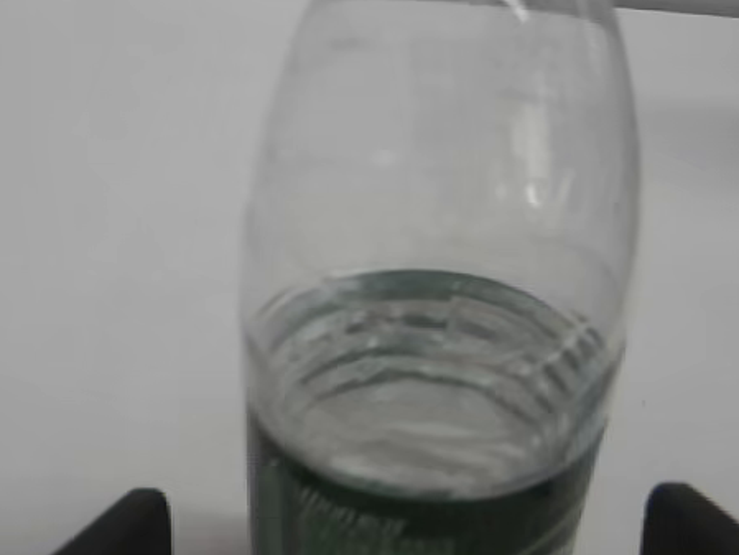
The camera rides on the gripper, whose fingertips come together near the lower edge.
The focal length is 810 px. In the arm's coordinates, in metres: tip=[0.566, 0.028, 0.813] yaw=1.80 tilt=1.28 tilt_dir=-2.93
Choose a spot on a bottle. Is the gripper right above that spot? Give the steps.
Bottle: pixel (443, 226)
Going straight down, the gripper lands at: (408, 546)
Gap right in the picture ~ 0.021 m
Gap up in the picture ~ 0.215 m
Picture right, in the arm's axes = (cos(yaw), sin(yaw)) = (cos(1.80), sin(1.80)) = (-0.227, 0.974)
Picture up, in the arm's axes = (-sin(yaw), cos(yaw)) = (-0.974, -0.227)
Move = gap right * picture right + gap up * picture up = 0.021 * (-0.227, 0.974) + 0.215 * (-0.974, -0.227) = (-0.214, -0.028) m
Goal = tip + move = (0.566, 0.028) + (-0.214, -0.028) = (0.352, 0.000) m
Length of the move = sqrt((-0.214)**2 + (-0.028)**2) = 0.216 m
Lined up (within 0.02 m)? 0.216 >= 0.02, so no
